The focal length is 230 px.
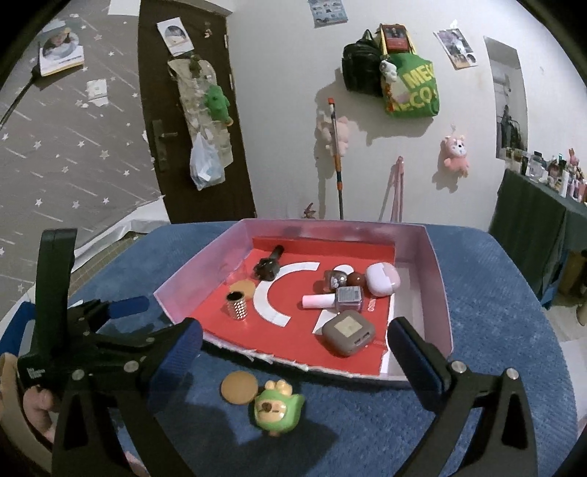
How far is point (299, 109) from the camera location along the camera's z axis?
1220 mm

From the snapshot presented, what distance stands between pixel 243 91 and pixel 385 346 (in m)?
1.67

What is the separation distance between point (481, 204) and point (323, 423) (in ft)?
5.33

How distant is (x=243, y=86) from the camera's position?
1217 mm

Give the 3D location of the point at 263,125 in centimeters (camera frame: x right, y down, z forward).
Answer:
(-21.0, -89.1, 135.5)

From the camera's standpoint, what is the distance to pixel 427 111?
870mm

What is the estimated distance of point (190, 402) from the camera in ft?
0.60

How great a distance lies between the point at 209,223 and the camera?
608 millimetres

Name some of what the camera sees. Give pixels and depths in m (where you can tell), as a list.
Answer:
- pink box [438,293]: 0.194 m
- blue cushion [495,279]

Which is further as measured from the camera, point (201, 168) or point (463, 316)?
point (201, 168)

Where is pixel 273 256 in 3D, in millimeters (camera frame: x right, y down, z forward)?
(-35, 2, 374)

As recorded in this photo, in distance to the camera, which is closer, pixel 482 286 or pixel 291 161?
pixel 482 286

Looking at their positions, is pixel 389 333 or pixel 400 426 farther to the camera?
pixel 400 426

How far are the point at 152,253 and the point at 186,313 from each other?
0.31m

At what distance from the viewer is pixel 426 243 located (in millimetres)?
272

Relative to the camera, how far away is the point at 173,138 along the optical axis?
0.89 meters

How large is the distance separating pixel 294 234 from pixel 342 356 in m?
0.23

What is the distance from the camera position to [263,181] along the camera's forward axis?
1602 mm
